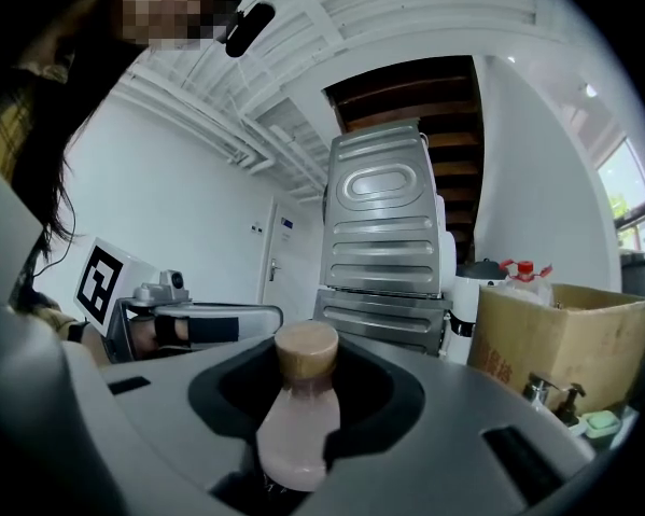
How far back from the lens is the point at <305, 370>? 3.3 in.
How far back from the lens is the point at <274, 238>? 91.1 in.
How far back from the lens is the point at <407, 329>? 20.1 in.
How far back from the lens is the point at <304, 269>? 114.3 in.
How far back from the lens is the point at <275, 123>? 57.8 in.
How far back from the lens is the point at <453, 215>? 62.3 in.
